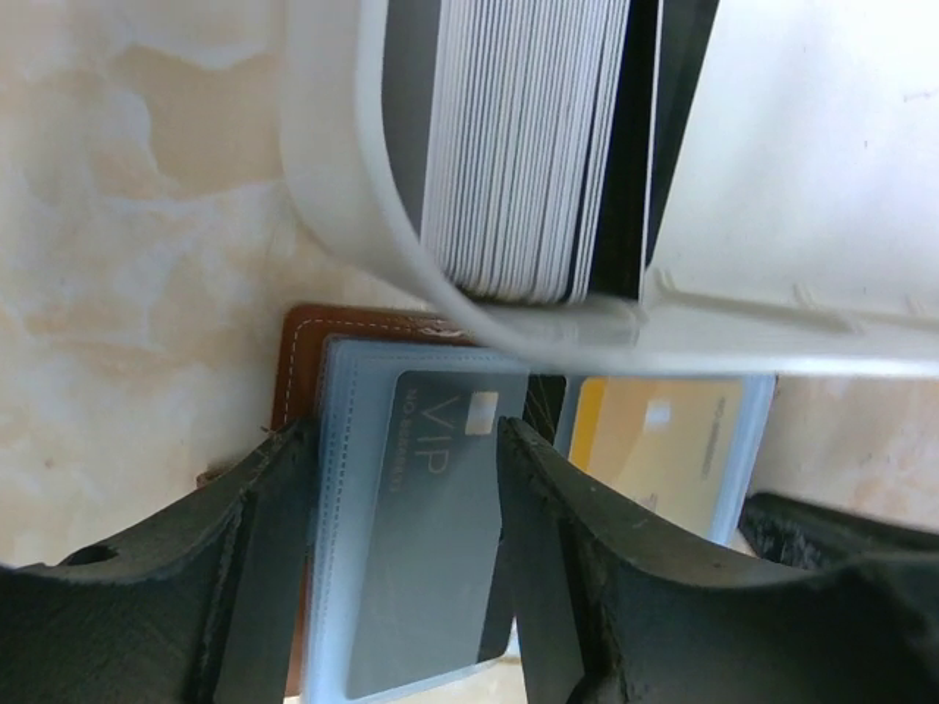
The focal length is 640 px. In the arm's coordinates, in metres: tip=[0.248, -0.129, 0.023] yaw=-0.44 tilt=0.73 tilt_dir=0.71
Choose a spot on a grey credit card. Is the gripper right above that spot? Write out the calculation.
Grey credit card: pixel (433, 544)
Going straight down, the gripper lands at: (403, 434)
Gap right in the picture: about 0.009 m
Gap up in the picture: about -0.031 m
Picture right, in the arm's axes = (cos(yaw), sin(yaw)) = (cos(-0.44), sin(-0.44)) = (0.905, -0.426)
Picture up, in the arm's axes = (-sin(yaw), cos(yaw)) = (0.426, 0.905)
Move = gap right * picture right + gap up * picture up = 0.009 * (0.905, -0.426) + (-0.031) * (0.426, 0.905) = (-0.005, -0.032) m
New position = tip + move = (0.248, -0.129) + (-0.005, -0.032) = (0.243, -0.161) m
Distance to move = sqrt((-0.005)^2 + (-0.032)^2) = 0.032 m
Lined up (within 0.02 m)? 0.032 >= 0.02, so no
